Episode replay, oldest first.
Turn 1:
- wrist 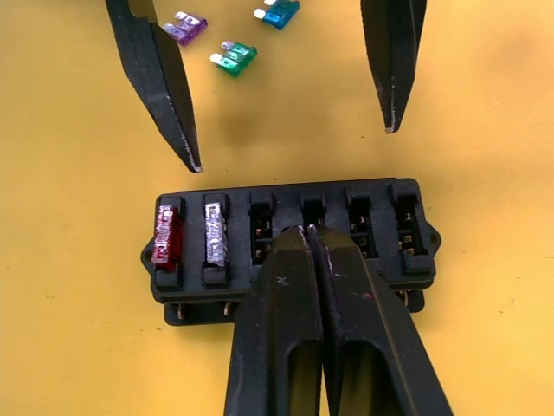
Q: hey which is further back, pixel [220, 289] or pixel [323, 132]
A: Pixel [323, 132] is further away.
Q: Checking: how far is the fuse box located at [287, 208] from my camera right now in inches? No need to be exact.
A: That's 4 in.
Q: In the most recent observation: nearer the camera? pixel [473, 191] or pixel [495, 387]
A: Pixel [495, 387].
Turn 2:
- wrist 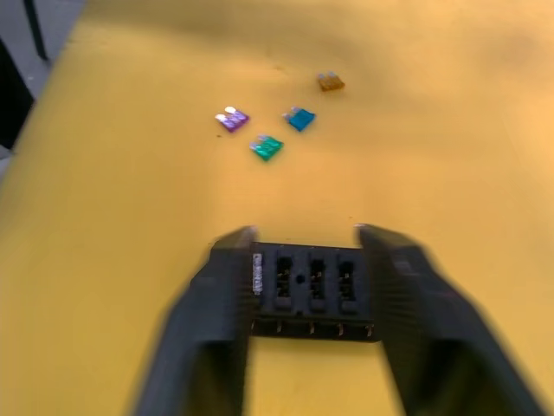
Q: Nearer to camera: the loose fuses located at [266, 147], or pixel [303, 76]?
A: It looks like the loose fuses located at [266, 147] is nearer.
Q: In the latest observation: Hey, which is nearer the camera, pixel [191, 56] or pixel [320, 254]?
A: Pixel [320, 254] is closer.
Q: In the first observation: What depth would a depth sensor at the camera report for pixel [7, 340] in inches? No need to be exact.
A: It's 5 in away.
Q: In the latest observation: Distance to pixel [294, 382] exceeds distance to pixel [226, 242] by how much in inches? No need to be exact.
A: It's 3 in farther away.
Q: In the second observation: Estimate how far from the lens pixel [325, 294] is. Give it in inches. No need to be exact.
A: 6 in.
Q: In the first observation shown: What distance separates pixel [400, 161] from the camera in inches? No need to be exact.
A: I'd estimate 5 in.
